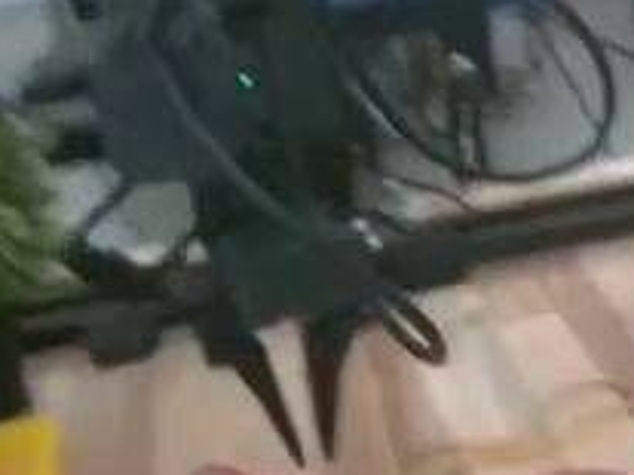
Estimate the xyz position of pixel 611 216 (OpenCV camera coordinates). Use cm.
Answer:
(22.6, -1.6, 75.6)

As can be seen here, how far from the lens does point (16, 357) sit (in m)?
0.646

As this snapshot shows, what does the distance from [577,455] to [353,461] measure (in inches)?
4.73

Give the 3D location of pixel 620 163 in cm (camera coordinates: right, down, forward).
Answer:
(26.9, -6.4, 87.4)

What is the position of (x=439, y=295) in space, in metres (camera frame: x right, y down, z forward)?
(0.089, 0.043, 0.714)

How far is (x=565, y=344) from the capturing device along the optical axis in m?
0.613

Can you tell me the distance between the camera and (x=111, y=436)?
60.8 cm

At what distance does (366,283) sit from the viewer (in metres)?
0.445

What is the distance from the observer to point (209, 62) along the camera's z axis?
409mm

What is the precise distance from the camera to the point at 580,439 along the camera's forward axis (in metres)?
0.512

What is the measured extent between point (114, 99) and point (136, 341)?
114mm

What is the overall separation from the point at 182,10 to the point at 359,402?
273 millimetres

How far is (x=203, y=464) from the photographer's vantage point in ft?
1.832

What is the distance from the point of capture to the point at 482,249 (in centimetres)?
75.3

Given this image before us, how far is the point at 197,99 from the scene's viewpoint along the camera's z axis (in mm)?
403
